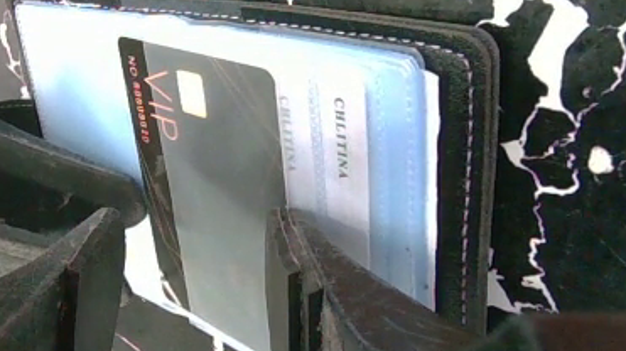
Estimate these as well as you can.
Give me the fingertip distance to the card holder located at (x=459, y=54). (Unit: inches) 2.7
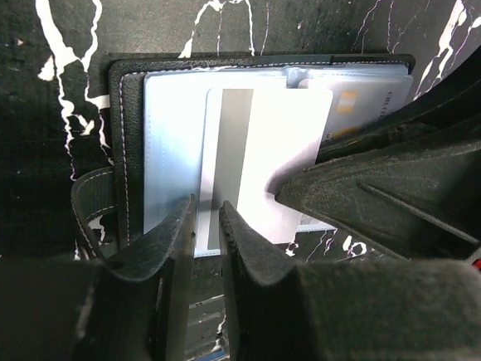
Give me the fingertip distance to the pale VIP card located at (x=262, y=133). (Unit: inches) 1.6
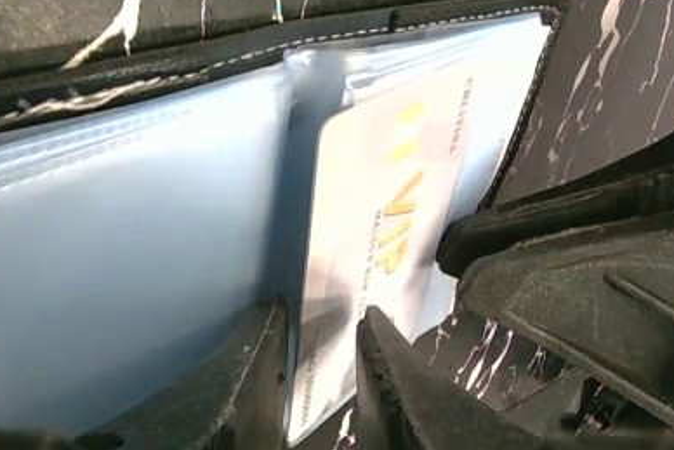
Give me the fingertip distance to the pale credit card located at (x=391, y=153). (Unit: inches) 1.6
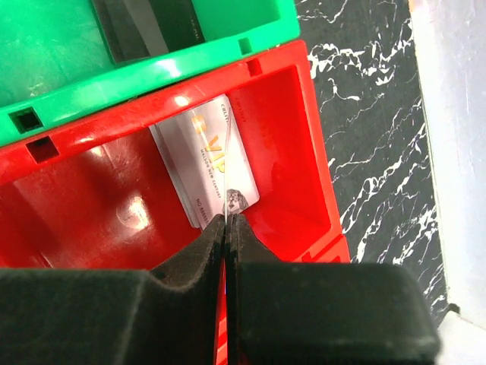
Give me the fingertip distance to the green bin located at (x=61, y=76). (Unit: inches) 4.6
